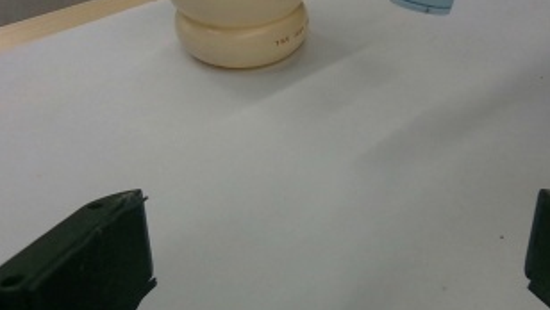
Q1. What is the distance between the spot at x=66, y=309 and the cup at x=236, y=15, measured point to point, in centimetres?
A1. About 23.0 centimetres

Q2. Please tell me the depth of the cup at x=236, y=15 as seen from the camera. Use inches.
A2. About 10.3 inches

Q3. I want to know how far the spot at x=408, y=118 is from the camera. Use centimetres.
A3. About 25.3 centimetres

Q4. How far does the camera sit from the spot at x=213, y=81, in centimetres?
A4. About 29.4 centimetres

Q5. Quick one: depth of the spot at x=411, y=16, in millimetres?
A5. About 354 millimetres

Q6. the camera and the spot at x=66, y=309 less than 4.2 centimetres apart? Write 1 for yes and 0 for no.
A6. 0

